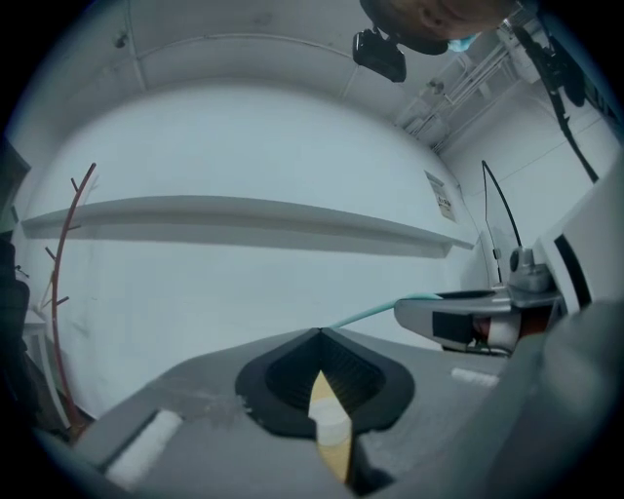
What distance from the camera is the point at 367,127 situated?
104.9cm

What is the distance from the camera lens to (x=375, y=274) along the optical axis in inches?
31.48

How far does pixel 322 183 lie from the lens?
26.51 inches

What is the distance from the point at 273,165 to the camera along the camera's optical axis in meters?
0.624

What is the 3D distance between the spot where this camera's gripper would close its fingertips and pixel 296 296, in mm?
557

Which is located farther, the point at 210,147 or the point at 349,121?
the point at 349,121

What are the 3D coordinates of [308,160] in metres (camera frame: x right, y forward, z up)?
(-0.028, 0.696, 0.475)

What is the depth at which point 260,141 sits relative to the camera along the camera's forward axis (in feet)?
2.114

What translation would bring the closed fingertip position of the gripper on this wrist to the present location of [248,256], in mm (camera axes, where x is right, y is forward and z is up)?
(-302, 515, 28)

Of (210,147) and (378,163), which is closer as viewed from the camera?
(210,147)

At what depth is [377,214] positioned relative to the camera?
0.729 meters

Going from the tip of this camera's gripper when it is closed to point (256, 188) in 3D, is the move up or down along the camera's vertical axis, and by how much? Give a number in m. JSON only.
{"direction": "up", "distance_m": 0.315}

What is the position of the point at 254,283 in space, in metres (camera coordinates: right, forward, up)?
(-0.254, 0.602, -0.138)

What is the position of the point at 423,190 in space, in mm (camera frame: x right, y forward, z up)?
(913, 1010, 506)

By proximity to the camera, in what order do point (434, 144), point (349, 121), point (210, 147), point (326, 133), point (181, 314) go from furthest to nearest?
1. point (434, 144)
2. point (349, 121)
3. point (326, 133)
4. point (210, 147)
5. point (181, 314)

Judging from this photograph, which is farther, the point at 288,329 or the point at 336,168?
the point at 336,168

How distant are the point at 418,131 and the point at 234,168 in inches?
89.29

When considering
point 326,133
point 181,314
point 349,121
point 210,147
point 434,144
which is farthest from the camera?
point 434,144

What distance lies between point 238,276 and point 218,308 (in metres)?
0.159

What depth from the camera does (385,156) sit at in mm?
963

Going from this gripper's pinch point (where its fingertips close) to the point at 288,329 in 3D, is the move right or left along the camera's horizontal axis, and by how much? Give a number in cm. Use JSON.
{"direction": "left", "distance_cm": 11.9}

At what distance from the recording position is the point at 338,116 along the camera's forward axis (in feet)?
3.159

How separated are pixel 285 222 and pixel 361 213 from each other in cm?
38.0

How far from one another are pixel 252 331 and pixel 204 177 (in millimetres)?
683

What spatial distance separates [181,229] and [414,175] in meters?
1.652

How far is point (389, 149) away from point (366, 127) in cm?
29.8

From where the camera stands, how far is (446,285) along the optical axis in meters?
1.010
